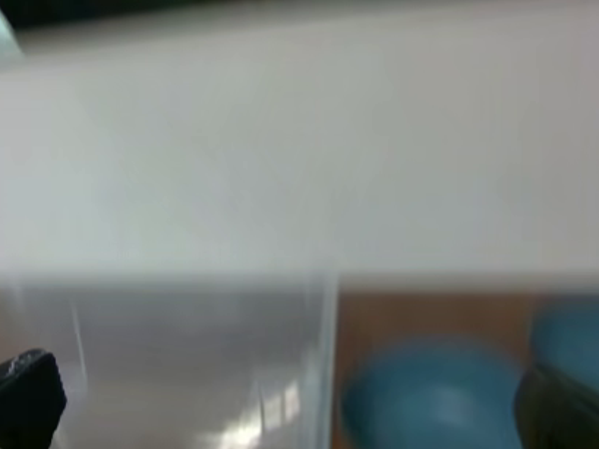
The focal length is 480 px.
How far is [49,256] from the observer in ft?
2.511

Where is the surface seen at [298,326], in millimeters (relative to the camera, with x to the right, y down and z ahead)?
(-2, 114, 533)

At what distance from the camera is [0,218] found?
2.471ft

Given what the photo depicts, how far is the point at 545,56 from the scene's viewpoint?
1.805 feet

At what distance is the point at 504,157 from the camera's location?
598 mm

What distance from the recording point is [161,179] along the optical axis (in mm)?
677

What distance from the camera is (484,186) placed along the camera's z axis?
61.4 centimetres

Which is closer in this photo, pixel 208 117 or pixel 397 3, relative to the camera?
pixel 397 3

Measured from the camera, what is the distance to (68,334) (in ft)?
1.705

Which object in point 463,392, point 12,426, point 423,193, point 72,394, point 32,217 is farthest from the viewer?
point 32,217

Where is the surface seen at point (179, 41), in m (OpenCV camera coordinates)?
(-0.154, -0.235, 0.601)

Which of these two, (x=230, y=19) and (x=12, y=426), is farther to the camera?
(x=230, y=19)

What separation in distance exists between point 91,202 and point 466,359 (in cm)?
56.3

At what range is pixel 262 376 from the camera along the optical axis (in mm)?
510

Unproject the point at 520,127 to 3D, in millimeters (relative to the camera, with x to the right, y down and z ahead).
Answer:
(268, -117, 584)

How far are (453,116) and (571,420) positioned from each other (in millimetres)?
555

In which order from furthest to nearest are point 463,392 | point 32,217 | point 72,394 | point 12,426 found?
point 32,217 → point 72,394 → point 463,392 → point 12,426

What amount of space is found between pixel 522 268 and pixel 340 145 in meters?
0.299

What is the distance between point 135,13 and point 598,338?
0.687 m

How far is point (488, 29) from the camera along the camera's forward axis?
548 mm

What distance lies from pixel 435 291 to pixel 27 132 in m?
0.639

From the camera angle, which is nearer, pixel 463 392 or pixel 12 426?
pixel 12 426
